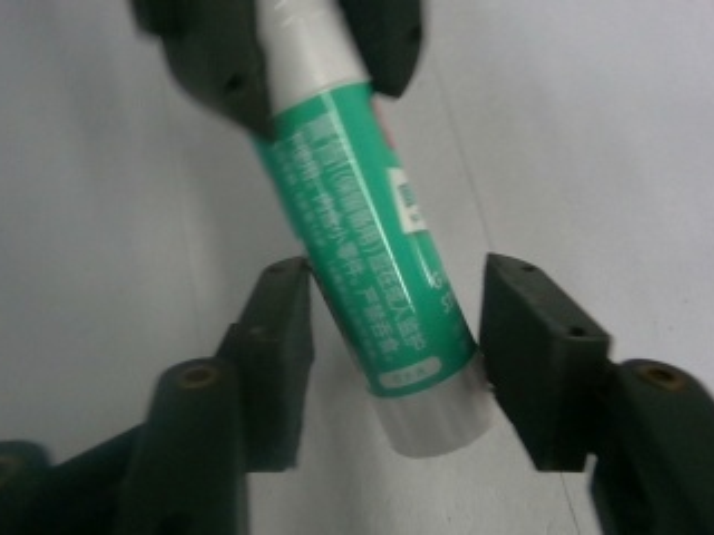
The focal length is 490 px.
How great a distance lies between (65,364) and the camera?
0.12 metres

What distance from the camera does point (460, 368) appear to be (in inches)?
3.43

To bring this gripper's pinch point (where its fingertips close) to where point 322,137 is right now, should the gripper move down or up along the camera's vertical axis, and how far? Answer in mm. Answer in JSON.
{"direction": "up", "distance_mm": 29}

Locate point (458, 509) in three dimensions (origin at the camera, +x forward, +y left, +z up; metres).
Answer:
(0.131, -0.028, -0.066)

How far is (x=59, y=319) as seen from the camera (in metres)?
0.12

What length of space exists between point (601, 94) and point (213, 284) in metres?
0.16

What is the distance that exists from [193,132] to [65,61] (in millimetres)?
40

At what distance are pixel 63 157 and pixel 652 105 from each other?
0.695 feet

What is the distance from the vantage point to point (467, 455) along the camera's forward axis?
0.14 meters

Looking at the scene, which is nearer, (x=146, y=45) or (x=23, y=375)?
(x=23, y=375)

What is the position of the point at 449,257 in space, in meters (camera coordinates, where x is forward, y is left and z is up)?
(0.152, -0.029, 0.003)

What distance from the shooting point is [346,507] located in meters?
0.12

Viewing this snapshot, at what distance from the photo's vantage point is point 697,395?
6.3 cm

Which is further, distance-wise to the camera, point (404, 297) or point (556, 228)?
point (556, 228)

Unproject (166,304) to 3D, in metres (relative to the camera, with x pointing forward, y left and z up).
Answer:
(0.126, 0.050, -0.010)

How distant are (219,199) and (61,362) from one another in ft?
0.19

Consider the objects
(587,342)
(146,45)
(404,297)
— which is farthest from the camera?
(146,45)

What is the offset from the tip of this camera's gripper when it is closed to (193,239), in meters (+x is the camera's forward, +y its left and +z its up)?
(0.020, 0.053, 0.014)

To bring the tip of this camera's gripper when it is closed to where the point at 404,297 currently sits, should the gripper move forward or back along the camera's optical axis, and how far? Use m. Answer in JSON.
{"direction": "back", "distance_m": 0.023}

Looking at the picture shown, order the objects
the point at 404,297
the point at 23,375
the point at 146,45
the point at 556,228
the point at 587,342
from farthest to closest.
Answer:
the point at 556,228, the point at 146,45, the point at 23,375, the point at 404,297, the point at 587,342

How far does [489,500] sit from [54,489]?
0.11 m

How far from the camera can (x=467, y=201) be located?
159 millimetres

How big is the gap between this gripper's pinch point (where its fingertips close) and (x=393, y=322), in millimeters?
22

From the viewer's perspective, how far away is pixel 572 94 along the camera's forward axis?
0.18 metres

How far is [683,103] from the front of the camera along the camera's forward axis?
0.20m

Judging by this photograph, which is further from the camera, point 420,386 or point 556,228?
point 556,228
